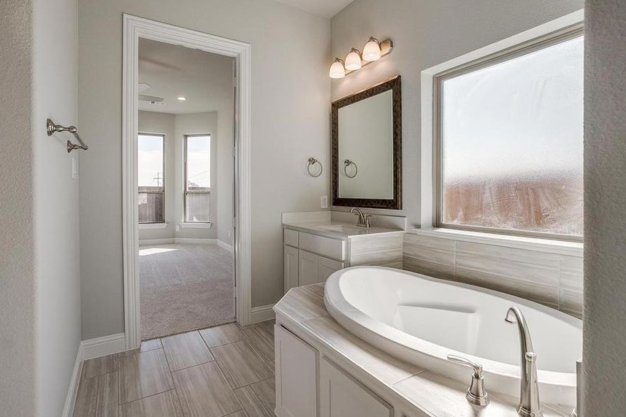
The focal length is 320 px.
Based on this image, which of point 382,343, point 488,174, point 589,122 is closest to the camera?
point 589,122

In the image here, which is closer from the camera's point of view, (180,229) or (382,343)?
(382,343)

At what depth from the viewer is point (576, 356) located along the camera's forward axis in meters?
1.18

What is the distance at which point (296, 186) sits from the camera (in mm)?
2930

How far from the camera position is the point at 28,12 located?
96 centimetres

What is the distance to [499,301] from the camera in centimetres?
153

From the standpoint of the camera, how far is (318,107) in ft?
9.96

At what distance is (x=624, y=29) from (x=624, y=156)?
165 mm

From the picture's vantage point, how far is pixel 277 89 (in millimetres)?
2799

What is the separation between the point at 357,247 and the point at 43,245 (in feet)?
5.36

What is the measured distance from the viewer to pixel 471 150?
2.06m

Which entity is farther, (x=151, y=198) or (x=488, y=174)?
(x=151, y=198)

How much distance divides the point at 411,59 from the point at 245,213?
1.75 meters

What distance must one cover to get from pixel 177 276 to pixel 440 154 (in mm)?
3475

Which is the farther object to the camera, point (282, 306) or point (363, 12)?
point (363, 12)

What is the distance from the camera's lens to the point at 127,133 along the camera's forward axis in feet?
7.27

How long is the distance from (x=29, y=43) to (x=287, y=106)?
2040 mm

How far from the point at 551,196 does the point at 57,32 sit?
247cm

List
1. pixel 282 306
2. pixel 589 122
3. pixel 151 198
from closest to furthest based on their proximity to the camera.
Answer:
pixel 589 122, pixel 282 306, pixel 151 198

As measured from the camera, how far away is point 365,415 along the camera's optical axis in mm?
951

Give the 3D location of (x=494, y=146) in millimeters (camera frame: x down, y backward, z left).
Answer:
(-378, -1912, -1107)

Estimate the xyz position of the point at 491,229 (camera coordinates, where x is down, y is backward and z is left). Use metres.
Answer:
(0.13, -1.92, -1.09)

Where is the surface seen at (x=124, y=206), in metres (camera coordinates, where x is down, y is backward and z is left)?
(-0.02, -2.22, 1.32)
